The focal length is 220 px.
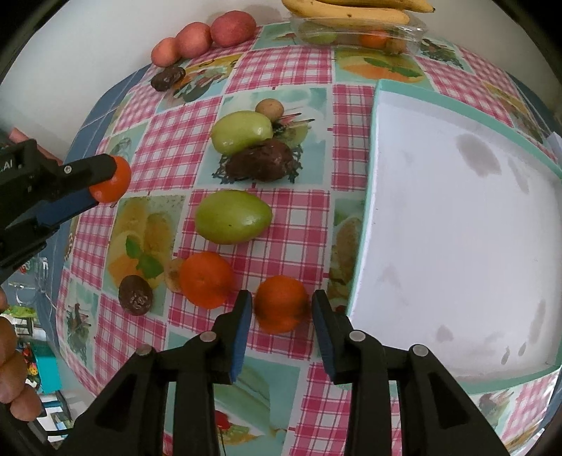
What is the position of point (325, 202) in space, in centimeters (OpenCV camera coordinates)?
(3.3, -2.8, 15.4)

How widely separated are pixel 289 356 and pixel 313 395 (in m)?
0.037

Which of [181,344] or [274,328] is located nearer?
[274,328]

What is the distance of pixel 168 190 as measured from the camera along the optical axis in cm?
19.3

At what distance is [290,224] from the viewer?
6.18 inches

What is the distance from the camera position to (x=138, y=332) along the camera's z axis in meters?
0.165

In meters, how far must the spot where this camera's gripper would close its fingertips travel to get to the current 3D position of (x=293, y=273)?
0.025

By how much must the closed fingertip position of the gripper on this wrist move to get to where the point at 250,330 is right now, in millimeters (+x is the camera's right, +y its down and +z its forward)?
(-22, 29, 17)

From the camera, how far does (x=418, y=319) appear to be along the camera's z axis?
0.391 feet

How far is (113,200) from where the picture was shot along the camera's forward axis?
4.67 inches

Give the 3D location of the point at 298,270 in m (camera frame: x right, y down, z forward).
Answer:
(0.013, 0.020, 0.149)

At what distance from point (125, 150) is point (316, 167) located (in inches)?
10.94

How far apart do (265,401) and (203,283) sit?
0.332 feet

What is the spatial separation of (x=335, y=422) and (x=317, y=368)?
5.1cm

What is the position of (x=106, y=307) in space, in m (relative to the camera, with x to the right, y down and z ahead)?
(-0.201, 0.078, 0.182)

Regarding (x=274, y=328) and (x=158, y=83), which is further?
(x=158, y=83)

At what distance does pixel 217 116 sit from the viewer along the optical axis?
7.87 inches

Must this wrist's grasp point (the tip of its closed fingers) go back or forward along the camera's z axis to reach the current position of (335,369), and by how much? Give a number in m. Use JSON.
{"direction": "back", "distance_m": 0.069}

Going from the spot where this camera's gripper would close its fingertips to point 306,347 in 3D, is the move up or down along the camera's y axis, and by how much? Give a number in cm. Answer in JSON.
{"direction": "down", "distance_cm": 3.7}

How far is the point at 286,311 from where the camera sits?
0.111m

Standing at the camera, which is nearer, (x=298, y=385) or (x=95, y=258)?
(x=298, y=385)

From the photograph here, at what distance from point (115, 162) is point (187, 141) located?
0.362 ft

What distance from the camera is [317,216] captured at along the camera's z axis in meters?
0.154

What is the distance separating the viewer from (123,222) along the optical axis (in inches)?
7.92

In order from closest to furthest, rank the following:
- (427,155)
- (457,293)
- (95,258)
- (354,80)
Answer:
1. (457,293)
2. (427,155)
3. (354,80)
4. (95,258)

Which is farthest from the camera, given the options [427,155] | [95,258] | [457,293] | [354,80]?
[95,258]

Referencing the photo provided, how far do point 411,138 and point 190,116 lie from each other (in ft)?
0.783
